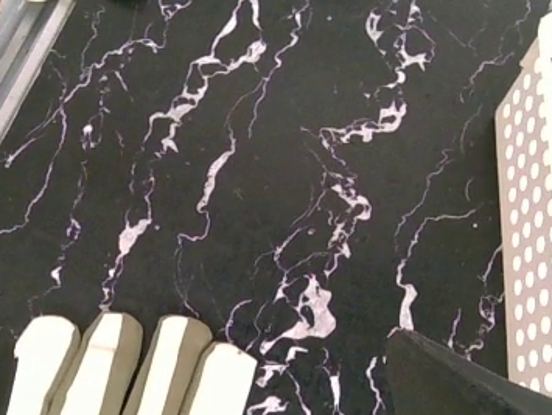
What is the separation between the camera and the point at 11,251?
374 mm

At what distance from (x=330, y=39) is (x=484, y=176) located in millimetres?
145

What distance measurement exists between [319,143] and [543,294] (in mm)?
168

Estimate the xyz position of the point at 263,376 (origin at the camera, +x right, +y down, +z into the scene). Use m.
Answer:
(-0.007, 0.101, 0.357)

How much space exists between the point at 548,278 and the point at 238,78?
0.237 meters

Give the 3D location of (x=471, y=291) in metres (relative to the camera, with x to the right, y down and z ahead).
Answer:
(0.120, 0.053, 0.390)

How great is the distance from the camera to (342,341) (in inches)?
14.56

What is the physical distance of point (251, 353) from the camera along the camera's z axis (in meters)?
0.362

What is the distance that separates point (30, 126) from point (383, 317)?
0.876ft

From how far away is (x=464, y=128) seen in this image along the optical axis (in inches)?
17.20

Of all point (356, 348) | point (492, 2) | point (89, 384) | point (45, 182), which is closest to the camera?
point (89, 384)

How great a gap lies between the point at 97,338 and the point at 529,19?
1.248 ft

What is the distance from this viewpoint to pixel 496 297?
1.277 ft

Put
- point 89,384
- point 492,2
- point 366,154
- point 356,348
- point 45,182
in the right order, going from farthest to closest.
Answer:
point 492,2 > point 366,154 > point 45,182 > point 356,348 > point 89,384

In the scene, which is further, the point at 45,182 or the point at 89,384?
the point at 45,182

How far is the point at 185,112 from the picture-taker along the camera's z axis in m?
0.424

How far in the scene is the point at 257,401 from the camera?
1.150 feet

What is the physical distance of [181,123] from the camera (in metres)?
0.421

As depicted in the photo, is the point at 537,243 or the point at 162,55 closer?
the point at 537,243

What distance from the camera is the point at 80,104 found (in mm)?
421

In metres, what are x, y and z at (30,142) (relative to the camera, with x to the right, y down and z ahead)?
(-0.168, -0.045, 0.406)

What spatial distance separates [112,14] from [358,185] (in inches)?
8.66
